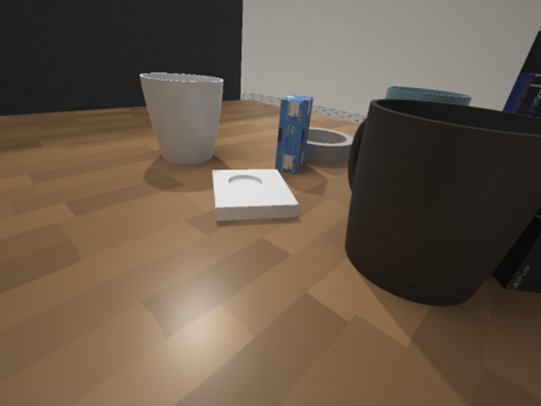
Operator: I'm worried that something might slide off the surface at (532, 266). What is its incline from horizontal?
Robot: 90 deg
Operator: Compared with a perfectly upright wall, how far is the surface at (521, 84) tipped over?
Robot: 0 deg
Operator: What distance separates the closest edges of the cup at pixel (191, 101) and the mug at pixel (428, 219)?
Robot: 157 mm
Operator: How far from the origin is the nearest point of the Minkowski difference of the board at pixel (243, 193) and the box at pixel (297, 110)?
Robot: 26 mm
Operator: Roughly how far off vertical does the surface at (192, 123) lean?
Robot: 9 deg
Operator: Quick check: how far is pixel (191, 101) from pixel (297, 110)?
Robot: 109 mm
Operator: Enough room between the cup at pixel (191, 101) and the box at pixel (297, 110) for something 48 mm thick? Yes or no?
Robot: Yes
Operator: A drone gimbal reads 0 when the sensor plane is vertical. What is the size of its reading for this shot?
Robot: 28 deg
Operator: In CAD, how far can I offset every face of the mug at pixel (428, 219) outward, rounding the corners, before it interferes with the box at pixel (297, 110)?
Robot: 79 mm
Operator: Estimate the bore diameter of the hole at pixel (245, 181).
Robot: 32 mm
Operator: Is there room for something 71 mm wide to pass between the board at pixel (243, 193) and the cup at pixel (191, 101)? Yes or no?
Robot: No
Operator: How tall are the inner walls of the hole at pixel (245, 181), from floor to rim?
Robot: 4 mm
